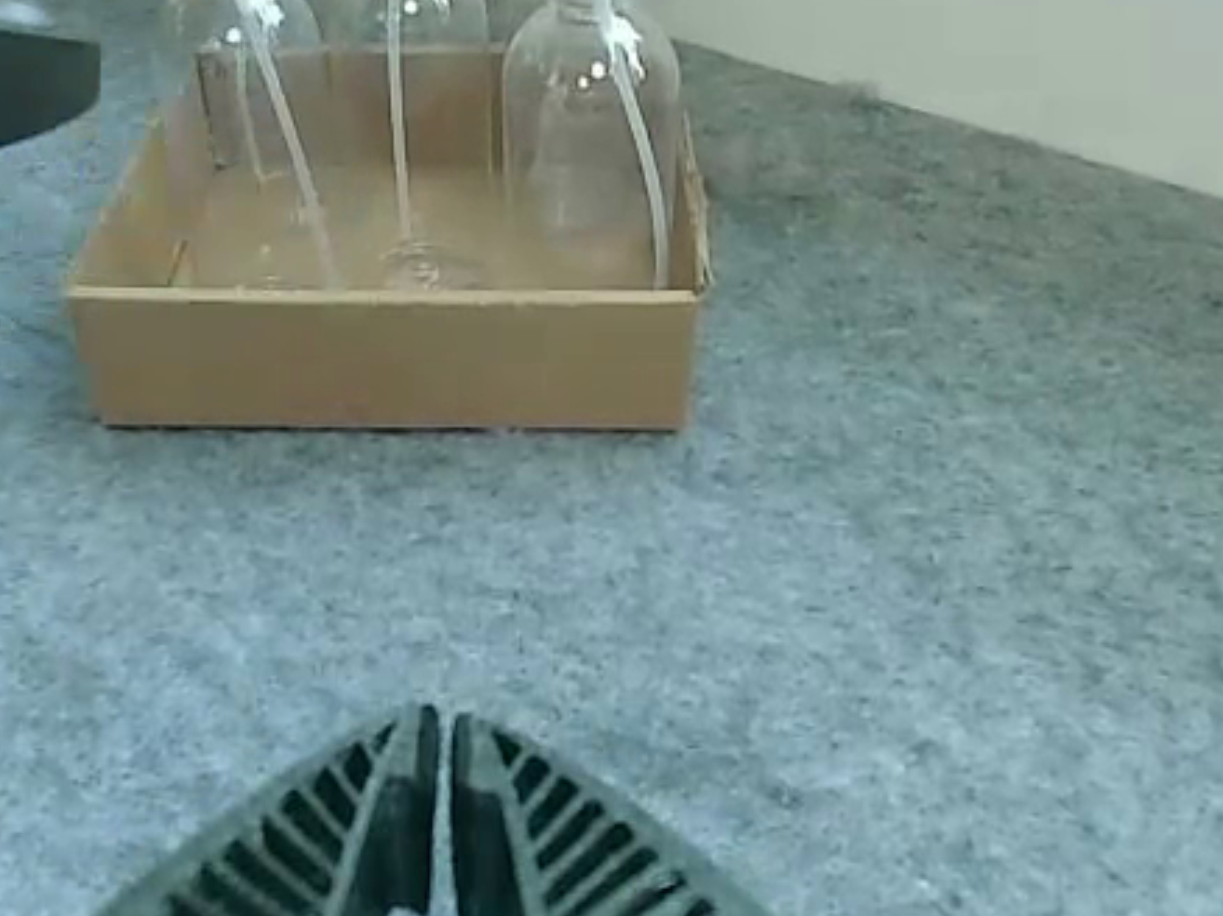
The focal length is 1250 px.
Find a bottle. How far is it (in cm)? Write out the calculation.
Pixel: (593, 79)
Opposite edges: (506, 58), (674, 58)
Size in pixels = 674 - 506 = 168 px
Physical size ≈ 3.8 cm
Distance = focal length * physical size / size in pixels = 1250 * 3.8 / 168 = 28.3 cm
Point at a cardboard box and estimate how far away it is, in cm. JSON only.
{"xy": [182, 344], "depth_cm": 30.3}
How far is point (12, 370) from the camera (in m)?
0.343
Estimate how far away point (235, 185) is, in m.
0.416
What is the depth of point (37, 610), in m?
0.276
